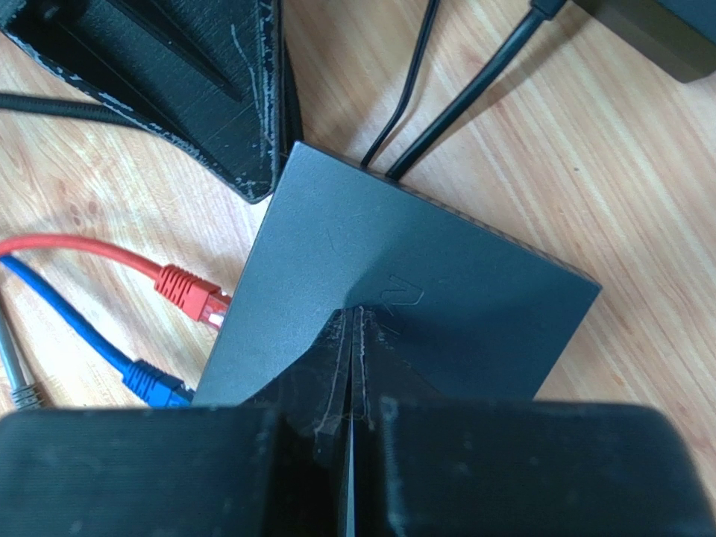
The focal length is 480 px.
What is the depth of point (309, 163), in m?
0.14
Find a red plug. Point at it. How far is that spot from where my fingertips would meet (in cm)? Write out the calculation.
Where the fingertips would meet: at (350, 322), depth ~ 14.9 cm
Red plug: at (198, 297), depth ~ 17.6 cm
Ahead = object depth - fingertip depth = 17.6 - 14.9 = 2.7 cm
Right of the fingertips ~ -5.6 cm
Down from the fingertips ~ -0.6 cm
Distance = sqrt(ahead**2 + right**2 + down**2) = sqrt(2.7**2 + (-5.6)**2 + (-0.6)**2) = 6.2 cm
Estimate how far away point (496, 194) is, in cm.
16.2
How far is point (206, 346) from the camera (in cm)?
20.6
